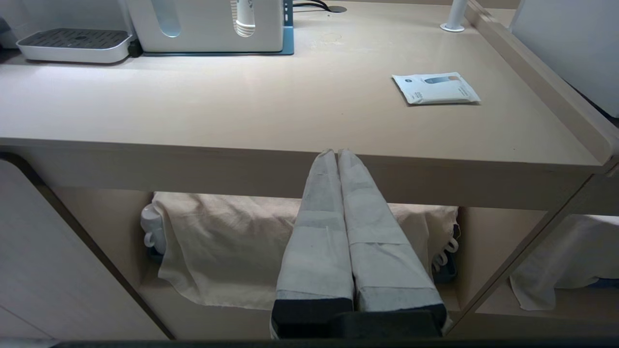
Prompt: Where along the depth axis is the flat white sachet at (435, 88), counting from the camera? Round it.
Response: Its depth is about 21 inches.

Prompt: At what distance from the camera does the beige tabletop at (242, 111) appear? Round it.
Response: I'd say 19 inches.

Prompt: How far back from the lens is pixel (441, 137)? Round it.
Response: Pixel (441, 137) sits about 17 inches away.

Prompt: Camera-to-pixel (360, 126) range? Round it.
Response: Maybe 18 inches.

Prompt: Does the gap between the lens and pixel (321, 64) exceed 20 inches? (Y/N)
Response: Y

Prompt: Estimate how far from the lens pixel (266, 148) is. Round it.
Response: 16 inches, roughly.

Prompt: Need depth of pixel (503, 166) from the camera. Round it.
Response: That's 16 inches.

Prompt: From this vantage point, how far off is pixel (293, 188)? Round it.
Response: Approximately 18 inches.

